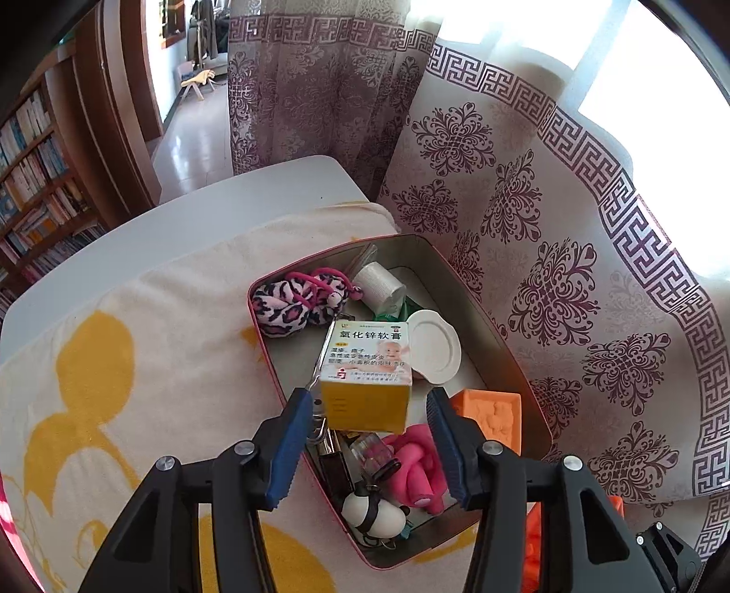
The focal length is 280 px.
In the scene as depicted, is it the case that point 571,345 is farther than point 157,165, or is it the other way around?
point 157,165

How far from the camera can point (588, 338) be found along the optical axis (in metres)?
0.224

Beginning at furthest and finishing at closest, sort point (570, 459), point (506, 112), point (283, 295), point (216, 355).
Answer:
point (506, 112)
point (216, 355)
point (283, 295)
point (570, 459)

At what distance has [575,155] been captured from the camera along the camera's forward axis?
187 millimetres

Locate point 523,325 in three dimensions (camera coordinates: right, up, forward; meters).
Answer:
(0.174, -0.005, 0.286)

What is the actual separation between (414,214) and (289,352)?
1.264ft

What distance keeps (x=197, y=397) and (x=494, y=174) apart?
1.538 feet

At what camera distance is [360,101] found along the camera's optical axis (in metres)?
0.329

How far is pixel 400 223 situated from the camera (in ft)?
1.772

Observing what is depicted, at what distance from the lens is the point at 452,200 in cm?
45.2

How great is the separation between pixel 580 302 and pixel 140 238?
54.5 centimetres

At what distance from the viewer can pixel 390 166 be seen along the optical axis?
0.447 meters

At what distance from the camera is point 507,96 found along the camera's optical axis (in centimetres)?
24.9

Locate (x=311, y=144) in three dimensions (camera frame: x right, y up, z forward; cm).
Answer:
(-9.5, 28.9, 38.8)

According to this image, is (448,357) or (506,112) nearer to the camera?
(448,357)

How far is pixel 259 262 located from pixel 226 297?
5.5cm

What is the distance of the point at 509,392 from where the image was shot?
0.227m

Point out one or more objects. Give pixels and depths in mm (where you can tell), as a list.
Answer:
- leopard-print scrunchie [297, 306]: 221 mm
- orange block [493, 413]: 195 mm
- white lid [434, 347]: 241 mm
- red tin [487, 346]: 241 mm
- pink toy [418, 465]: 180 mm
- ointment box [367, 379]
